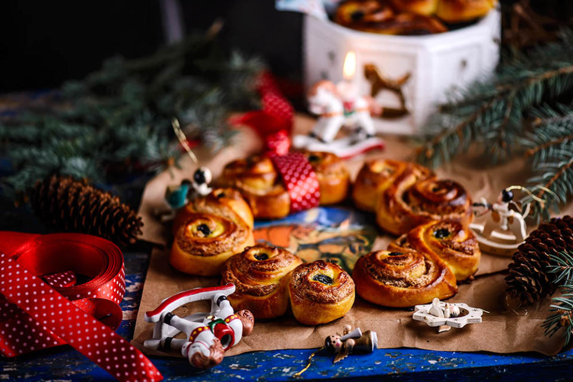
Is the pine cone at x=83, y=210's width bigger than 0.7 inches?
yes
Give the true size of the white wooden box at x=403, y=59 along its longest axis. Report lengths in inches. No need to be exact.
Estimated 8 inches.
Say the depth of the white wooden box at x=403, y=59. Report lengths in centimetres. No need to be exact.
93 centimetres or so.
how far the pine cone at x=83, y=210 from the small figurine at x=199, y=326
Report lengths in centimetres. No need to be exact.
That's roughly 17 centimetres.
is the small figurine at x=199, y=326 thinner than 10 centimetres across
yes
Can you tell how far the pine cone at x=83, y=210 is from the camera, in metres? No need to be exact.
Maybe 0.78 metres.
